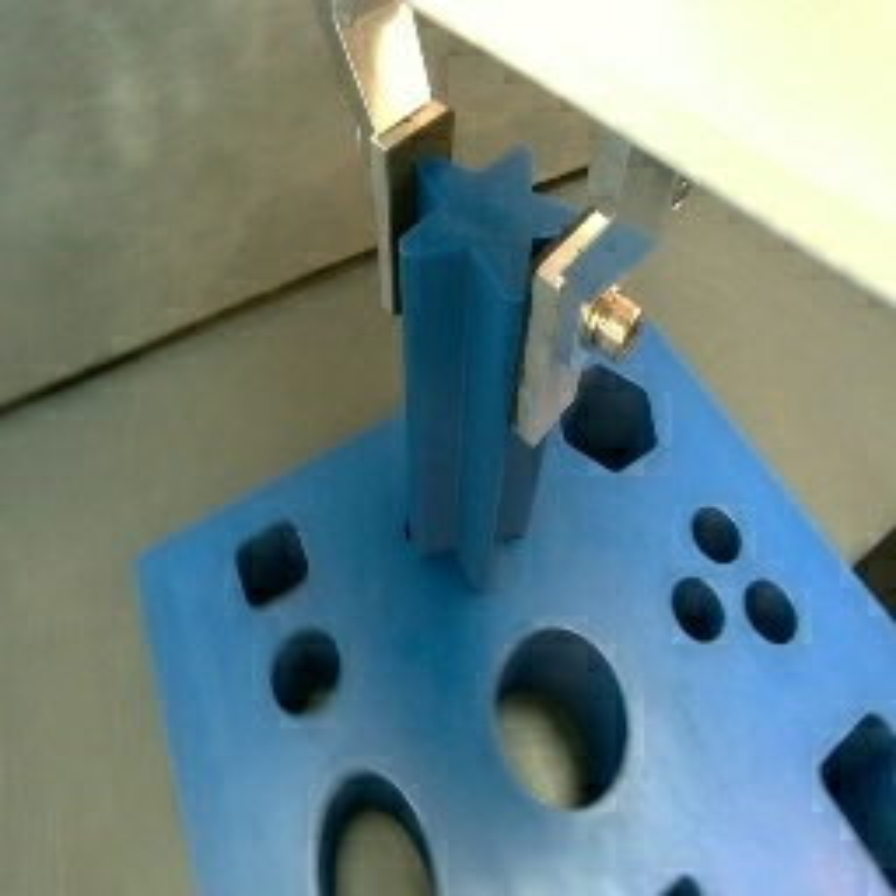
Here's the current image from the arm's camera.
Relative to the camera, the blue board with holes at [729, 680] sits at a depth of 18.0 cm.
